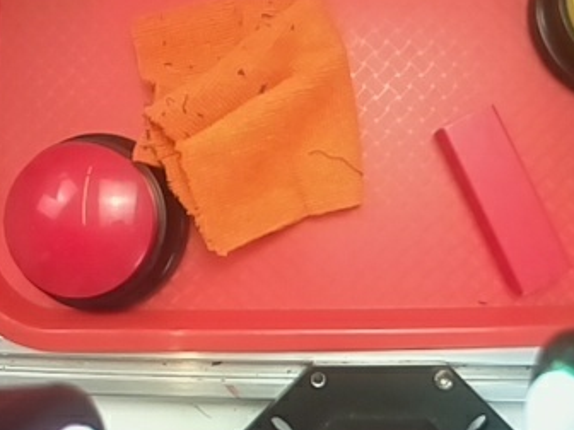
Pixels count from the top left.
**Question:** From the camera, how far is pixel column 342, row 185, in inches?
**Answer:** 11 inches

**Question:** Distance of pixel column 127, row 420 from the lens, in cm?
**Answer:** 28 centimeters

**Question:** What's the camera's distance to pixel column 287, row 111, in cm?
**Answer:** 28 centimeters

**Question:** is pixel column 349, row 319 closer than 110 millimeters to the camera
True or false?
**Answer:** false

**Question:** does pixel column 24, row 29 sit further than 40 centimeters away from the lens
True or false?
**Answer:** false

